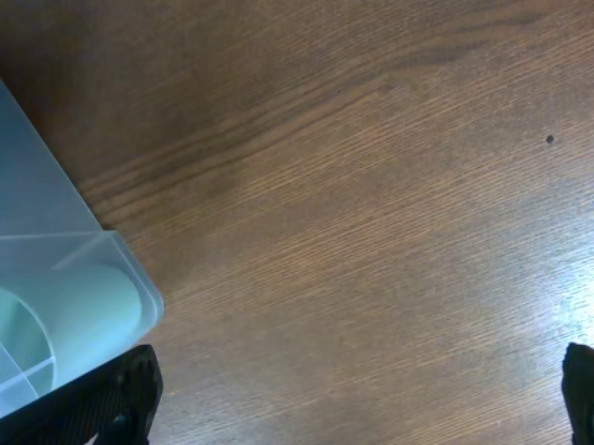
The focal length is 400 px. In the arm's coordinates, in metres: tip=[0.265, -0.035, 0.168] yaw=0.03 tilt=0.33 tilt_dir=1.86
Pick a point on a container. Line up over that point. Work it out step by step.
Container: pixel (61, 297)
Going straight down, the gripper lands at: (377, 244)
Gap right in the image ≈ -0.172 m
Gap up in the image ≈ -0.023 m
Image right, in the arm's axes = (cos(yaw), sin(yaw)) = (cos(0.03), sin(0.03)) = (1.000, 0.030)
Image up, in the arm's axes = (-sin(yaw), cos(yaw)) = (-0.030, 1.000)
Move = gap right · image right + gap up · image up = -0.172 · (1.000, 0.030) + (-0.023) · (-0.030, 1.000) = (-0.171, -0.028) m
Target = tip + move = (0.265, -0.035) + (-0.171, -0.028) = (0.094, -0.063) m
Distance to move = √((-0.171)² + (-0.028)²) = 0.173 m
Lined up to begin with (within 0.02 m)? 0.173 ≥ 0.02, so no
